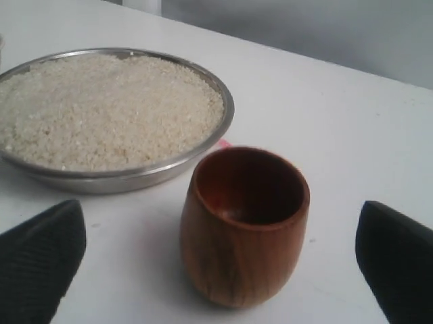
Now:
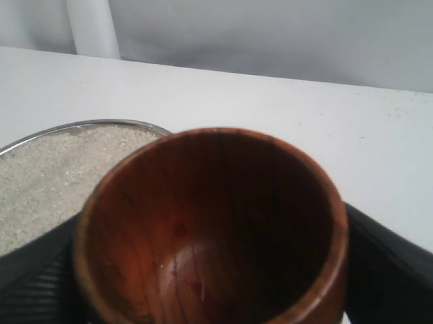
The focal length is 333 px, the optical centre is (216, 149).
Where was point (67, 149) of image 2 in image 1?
[114, 66]
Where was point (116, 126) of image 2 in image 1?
[159, 58]
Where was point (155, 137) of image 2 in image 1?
[193, 74]
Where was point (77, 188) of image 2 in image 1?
[126, 89]
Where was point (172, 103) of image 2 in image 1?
[207, 59]
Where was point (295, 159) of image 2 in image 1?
on the gripper
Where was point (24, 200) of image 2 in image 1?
[77, 89]
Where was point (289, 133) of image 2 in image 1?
[312, 100]
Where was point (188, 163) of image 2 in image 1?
moved
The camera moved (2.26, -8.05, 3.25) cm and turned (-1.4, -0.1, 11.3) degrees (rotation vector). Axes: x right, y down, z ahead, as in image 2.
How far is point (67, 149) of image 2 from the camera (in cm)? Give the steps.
In image 1: (114, 66)
Lens distortion: small
Without the rotation = (114, 66) rotated by (1.4, 0.1, -11.3) degrees = (99, 79)
Disparity in y = 79 - 149 = -70 px
Pixels from centre = 79 - 149 = -70 px
Depth = (focal length * move down - pixels from centre * move ahead) / disparity = (333 * (-8.05) - (-70) * 3.25) / (-70) = (-2680.65 - (-227.5)) / (-70) = -2453.15 / (-70) = 35.0 cm
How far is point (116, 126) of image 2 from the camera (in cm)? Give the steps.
In image 1: (159, 58)
Lens distortion: small
Without the rotation = (159, 58) rotated by (1.4, 0.1, -11.3) degrees = (142, 62)
Disparity in y = 62 - 126 = -64 px
Pixels from centre = 62 - 149 = -87 px
Depth = (focal length * move down - pixels from centre * move ahead) / disparity = (333 * (-8.05) - (-87) * 3.25) / (-64) = (-2680.65 - (-282.75)) / (-64) = -2397.9 / (-64) = 37.5 cm
